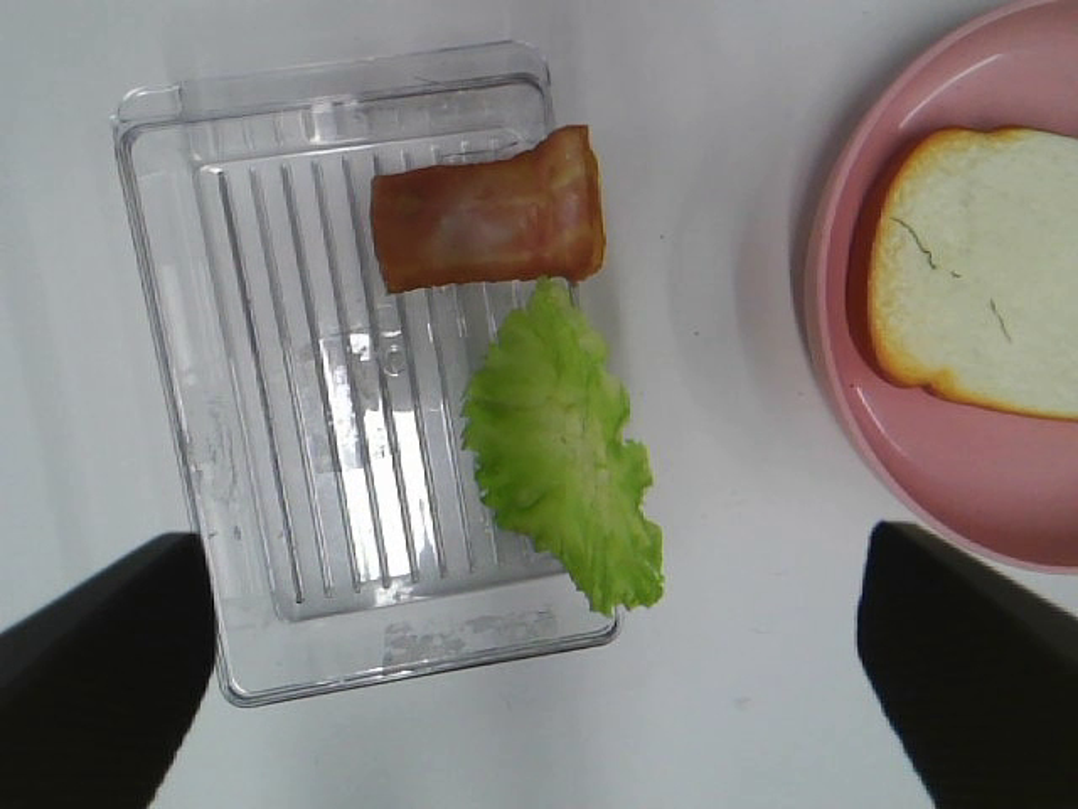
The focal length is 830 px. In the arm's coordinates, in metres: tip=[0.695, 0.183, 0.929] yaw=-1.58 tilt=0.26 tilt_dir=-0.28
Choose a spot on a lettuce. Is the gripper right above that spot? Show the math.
Lettuce: at (556, 445)
Going straight down, the gripper lands at: (490, 393)
Gap right in the picture ~ 0.023 m
Gap up in the picture ~ -0.017 m
Picture right, in the arm's axes = (cos(yaw), sin(yaw)) = (cos(-1.58), sin(-1.58)) = (-0.009, -1.000)
Picture up, in the arm's axes = (-sin(yaw), cos(yaw)) = (1.000, -0.009)
Move = gap right * picture right + gap up * picture up = 0.023 * (-0.009, -1.000) + (-0.017) * (1.000, -0.009) = (-0.017, -0.023) m
Target = tip + move = (0.695, 0.183) + (-0.017, -0.023) = (0.678, 0.160) m
Distance to move = sqrt((-0.017)**2 + (-0.023)**2) = 0.029 m
Lined up (within 0.02 m)? 0.029 >= 0.02, so no
